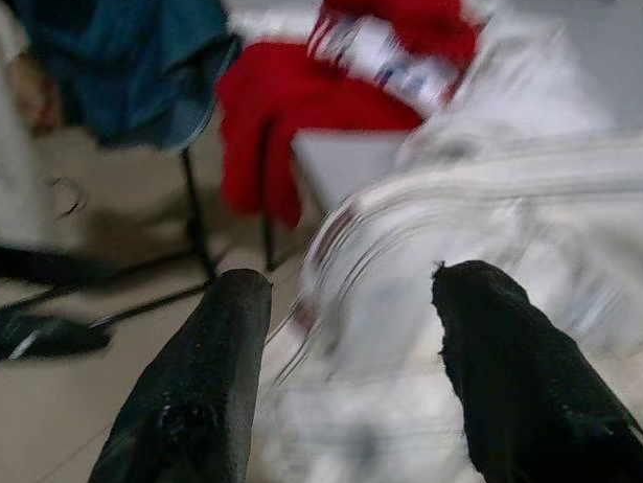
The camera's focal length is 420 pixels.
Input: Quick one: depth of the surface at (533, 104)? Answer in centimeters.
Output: 31.0 cm
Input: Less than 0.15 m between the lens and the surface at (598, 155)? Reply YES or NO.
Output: NO
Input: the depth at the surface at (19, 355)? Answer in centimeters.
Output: 20.8 cm
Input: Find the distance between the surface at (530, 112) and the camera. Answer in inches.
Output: 11.9 in
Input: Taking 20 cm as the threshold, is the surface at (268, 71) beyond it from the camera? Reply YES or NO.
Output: YES
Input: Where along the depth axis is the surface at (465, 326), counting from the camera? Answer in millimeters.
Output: 86 mm
